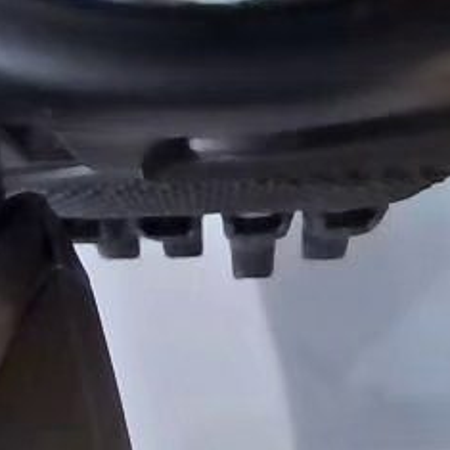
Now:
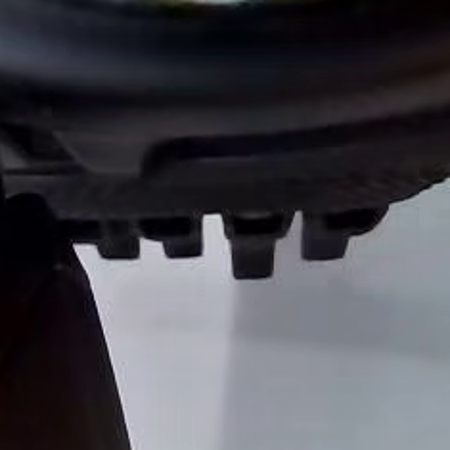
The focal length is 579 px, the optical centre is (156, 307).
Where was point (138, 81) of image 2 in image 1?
on the gripper
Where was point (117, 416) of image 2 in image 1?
on the gripper
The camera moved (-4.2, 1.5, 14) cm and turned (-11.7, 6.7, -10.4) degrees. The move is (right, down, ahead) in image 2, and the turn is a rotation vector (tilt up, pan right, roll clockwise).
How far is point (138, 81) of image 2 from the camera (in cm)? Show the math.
Match in image 1: it moves with the camera, so can't triangulate
Depth ~ 5.5 cm
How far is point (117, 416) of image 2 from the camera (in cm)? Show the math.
Match in image 1: it moves with the camera, so can't triangulate
Depth ~ 8.1 cm
